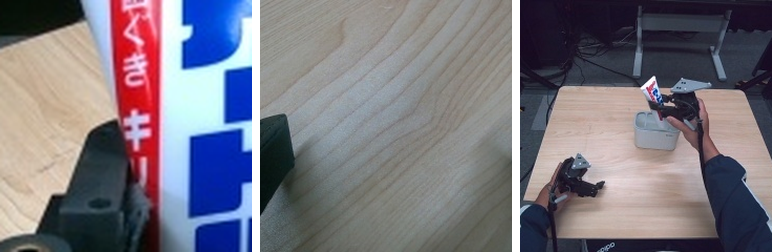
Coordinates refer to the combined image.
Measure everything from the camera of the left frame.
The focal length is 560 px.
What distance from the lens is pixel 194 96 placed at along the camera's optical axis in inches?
3.01

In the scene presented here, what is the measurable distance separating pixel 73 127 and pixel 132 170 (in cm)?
35.1

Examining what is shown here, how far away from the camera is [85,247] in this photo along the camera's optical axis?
0.246 feet

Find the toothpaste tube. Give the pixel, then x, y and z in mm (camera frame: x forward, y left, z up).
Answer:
(237,122), at (77, -16, 1)

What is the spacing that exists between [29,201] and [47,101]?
10.6cm

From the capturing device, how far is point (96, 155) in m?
0.089

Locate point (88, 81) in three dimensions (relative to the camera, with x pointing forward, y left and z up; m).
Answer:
(0.478, 0.030, 0.038)

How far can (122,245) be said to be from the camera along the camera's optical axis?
7.5 centimetres

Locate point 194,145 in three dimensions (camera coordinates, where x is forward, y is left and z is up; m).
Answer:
(0.079, -0.010, -0.003)

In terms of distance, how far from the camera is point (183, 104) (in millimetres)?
77

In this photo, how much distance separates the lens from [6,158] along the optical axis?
40.8cm

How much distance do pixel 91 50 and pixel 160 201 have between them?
43.9cm

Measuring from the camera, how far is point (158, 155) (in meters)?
0.080

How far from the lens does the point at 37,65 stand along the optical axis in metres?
0.495
